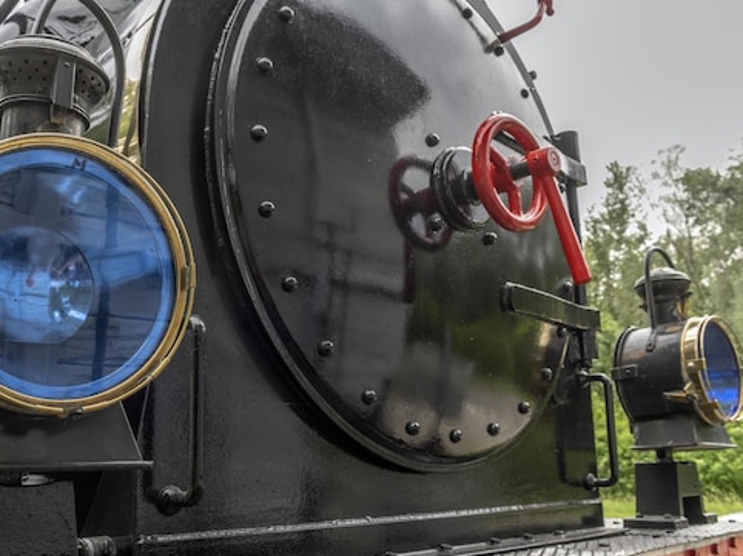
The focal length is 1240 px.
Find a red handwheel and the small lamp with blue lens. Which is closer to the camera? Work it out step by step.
Red handwheel: pixel (541, 187), depth ≈ 197.2 cm
Small lamp with blue lens: pixel (677, 393), depth ≈ 238.4 cm
Compare the depths: 197.2 < 238.4
Answer: red handwheel
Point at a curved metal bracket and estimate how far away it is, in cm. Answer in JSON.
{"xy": [609, 430], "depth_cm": 226.7}
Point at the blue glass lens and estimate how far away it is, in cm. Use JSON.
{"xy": [51, 274], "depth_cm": 137.3}
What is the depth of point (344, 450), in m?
1.833
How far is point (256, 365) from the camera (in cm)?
174.8
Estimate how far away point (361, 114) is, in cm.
189.2
